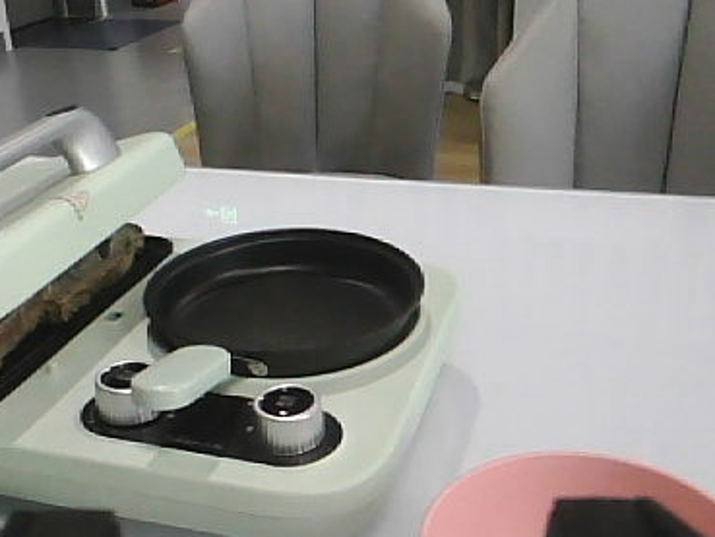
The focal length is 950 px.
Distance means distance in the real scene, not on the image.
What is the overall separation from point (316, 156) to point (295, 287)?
1.294 metres

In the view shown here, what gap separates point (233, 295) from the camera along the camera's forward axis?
1.943 feet

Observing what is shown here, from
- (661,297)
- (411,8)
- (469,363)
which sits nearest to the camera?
(469,363)

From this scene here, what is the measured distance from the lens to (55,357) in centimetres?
51.8

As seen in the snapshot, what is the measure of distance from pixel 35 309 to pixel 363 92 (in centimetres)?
132.0

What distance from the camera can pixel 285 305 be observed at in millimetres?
582

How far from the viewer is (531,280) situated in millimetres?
733

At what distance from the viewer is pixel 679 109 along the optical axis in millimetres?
1295

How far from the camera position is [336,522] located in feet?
1.382

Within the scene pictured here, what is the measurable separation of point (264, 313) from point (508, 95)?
0.778 meters

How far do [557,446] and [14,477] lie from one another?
0.291 meters

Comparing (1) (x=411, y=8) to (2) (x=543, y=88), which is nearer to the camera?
(2) (x=543, y=88)

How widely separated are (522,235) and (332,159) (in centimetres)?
108.7

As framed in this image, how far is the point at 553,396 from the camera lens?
58.5 cm

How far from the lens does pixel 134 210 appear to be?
0.565m

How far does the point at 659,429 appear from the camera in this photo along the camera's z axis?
55.2 centimetres

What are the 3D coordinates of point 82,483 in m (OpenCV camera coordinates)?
(-0.130, 0.102, 0.442)

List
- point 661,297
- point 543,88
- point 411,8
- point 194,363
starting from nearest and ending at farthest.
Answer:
point 194,363, point 661,297, point 543,88, point 411,8

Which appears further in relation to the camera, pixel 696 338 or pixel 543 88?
pixel 543 88

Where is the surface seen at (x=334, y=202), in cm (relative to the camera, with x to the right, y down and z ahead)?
(-2.2, -6.2, 89.9)

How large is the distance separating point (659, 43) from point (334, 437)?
1.009 metres

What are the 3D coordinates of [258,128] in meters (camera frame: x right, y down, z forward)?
(-0.189, -0.265, 1.824)

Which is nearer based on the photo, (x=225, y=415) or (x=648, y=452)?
(x=225, y=415)
